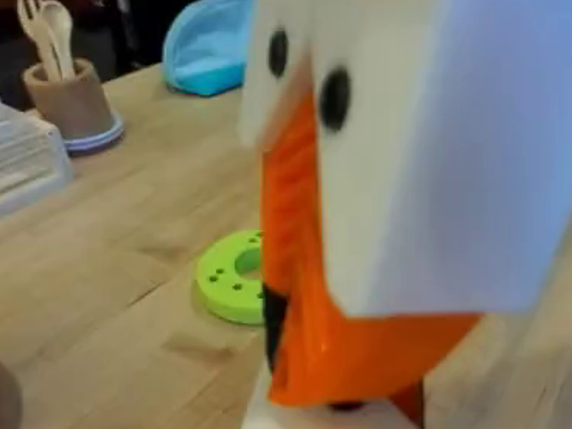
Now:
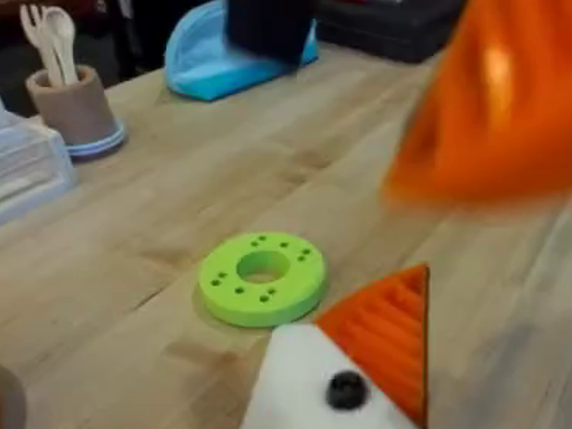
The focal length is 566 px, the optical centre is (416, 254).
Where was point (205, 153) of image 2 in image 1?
[203, 148]
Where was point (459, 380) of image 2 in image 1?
[456, 380]
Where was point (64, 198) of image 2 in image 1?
[61, 192]
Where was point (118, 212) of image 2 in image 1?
[116, 207]
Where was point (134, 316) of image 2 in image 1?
[131, 312]
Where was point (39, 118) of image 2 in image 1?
[35, 112]
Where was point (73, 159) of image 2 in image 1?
[70, 153]
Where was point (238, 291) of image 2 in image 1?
[236, 287]
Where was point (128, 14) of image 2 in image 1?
[125, 9]
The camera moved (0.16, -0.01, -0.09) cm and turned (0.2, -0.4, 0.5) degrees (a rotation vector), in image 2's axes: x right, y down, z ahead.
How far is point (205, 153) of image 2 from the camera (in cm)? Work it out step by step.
Same point in image 1: (203, 148)
Lens distortion: small
Without the rotation = (203, 148) rotated by (-0.2, 0.4, -0.5) degrees = (207, 152)
Disparity in x = 207 − 205 = 2 px, too small to triangulate
Estimated depth ≈ 56.6 cm
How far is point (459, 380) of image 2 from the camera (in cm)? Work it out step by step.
Same point in image 1: (456, 380)
Lens distortion: small
Without the rotation = (456, 380) rotated by (-0.2, 0.4, -0.5) degrees = (461, 382)
Disparity in x = 461 − 459 = 2 px, too small to triangulate
Estimated depth ≈ 36.3 cm
